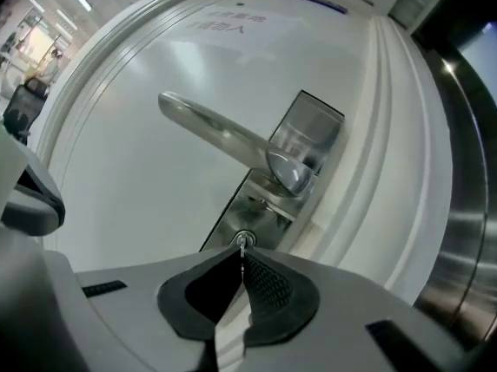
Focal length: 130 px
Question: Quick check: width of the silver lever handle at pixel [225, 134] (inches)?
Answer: 0.8in

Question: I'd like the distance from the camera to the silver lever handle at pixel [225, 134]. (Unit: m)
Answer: 0.079m

